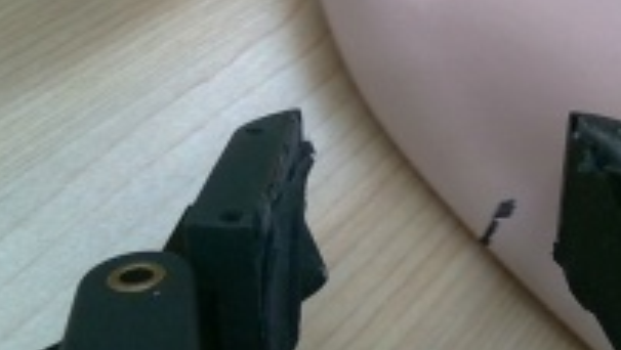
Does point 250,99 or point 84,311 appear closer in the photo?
point 84,311

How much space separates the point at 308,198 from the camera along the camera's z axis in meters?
0.160

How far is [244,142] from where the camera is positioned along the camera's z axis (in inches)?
3.82

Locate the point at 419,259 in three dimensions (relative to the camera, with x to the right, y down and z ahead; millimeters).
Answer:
(27, 21, 161)

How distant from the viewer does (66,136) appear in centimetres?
15.4

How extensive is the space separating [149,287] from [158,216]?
8.1cm

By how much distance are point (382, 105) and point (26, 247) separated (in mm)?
84

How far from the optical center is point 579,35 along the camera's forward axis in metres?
0.127

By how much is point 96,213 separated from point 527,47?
0.323 ft

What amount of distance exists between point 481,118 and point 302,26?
0.057 meters

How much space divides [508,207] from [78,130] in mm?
99

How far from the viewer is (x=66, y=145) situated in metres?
0.153

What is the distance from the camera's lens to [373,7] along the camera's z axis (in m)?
0.152

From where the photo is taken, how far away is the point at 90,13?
0.538ft

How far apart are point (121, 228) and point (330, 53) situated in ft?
0.223

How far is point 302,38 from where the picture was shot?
0.174 metres

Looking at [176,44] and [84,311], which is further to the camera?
[176,44]

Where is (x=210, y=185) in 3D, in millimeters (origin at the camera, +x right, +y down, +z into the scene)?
(-12, 1, 85)

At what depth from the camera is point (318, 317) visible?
153 mm

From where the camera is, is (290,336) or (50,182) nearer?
(290,336)

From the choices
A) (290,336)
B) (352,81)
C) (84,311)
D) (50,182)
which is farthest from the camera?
(352,81)

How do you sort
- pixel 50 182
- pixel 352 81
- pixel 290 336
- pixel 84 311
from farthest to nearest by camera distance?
pixel 352 81 > pixel 50 182 > pixel 290 336 > pixel 84 311

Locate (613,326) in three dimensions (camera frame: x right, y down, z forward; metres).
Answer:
(0.041, 0.020, 0.087)
